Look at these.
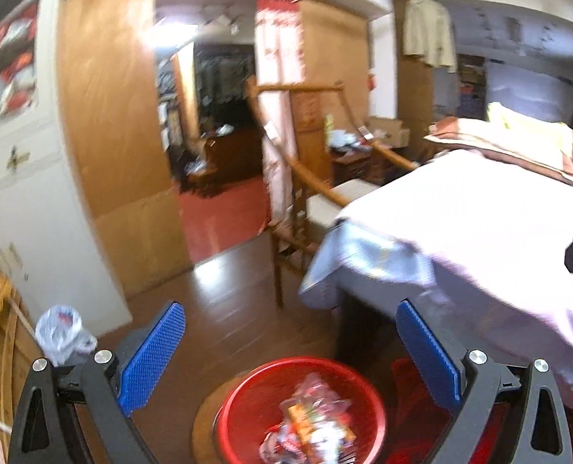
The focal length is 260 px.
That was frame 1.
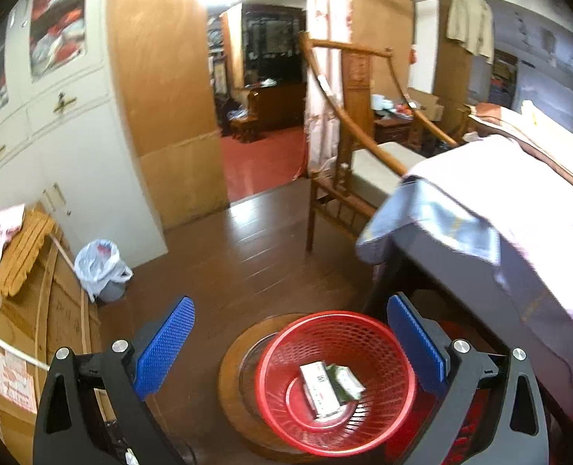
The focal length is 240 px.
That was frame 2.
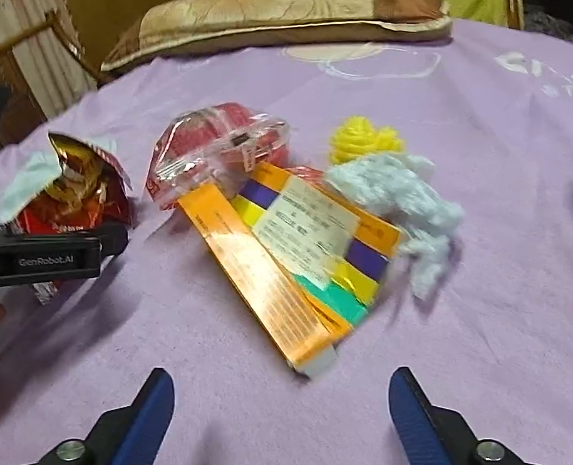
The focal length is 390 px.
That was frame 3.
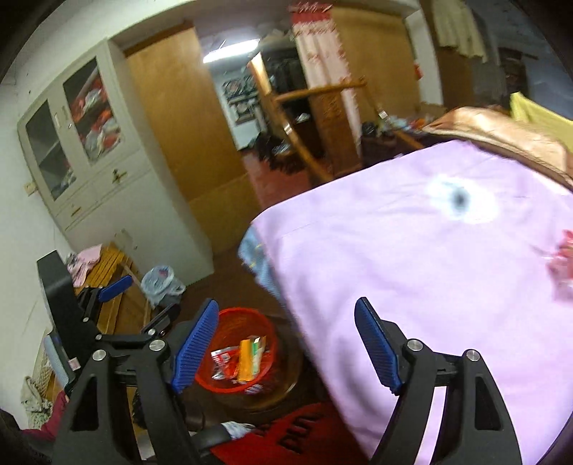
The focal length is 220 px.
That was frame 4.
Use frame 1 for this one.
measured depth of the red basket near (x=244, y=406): 314 millimeters
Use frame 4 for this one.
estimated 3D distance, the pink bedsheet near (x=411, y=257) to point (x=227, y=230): 1705 millimeters
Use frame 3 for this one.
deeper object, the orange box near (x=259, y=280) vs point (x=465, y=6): point (x=465, y=6)
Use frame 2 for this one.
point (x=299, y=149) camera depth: 2515 millimeters
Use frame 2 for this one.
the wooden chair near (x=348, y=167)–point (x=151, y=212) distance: 973 millimeters
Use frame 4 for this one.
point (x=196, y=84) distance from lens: 1144 millimeters
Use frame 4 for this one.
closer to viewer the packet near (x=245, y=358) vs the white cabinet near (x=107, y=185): the packet
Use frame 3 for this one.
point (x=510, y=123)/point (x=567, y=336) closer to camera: point (x=567, y=336)
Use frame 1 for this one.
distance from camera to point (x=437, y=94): 2040 millimeters
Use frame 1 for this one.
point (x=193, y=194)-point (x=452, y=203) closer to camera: point (x=452, y=203)
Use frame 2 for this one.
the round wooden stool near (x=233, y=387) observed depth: 386 millimeters
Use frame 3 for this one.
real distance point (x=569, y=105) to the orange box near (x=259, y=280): 362 millimeters
